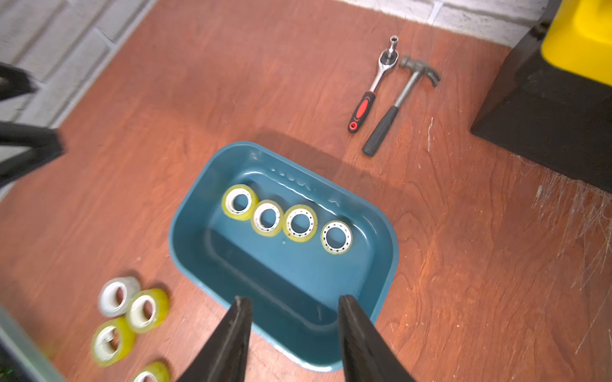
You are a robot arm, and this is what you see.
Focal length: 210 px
Input: Relative to the claw's center line in the wrist camera, how far up or down is the tape roll at 105,353, in meters?
Output: down 0.216 meters
Input: The tape roll at 105,353 - right of the hand or not?
Output: no
Input: Tell me how much farther the gripper must advance to line up with the tape roll at 105,353. (in meters)
Output: around 0.096 meters
